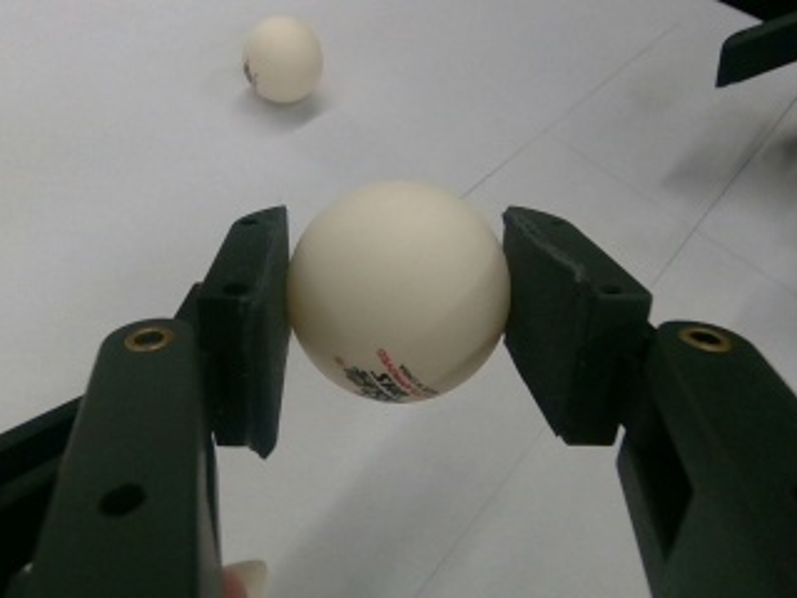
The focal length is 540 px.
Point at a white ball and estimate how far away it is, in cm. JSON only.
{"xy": [399, 292], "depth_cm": 9.6}
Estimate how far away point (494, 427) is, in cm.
19.9
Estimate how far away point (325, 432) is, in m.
0.189
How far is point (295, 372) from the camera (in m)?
0.200
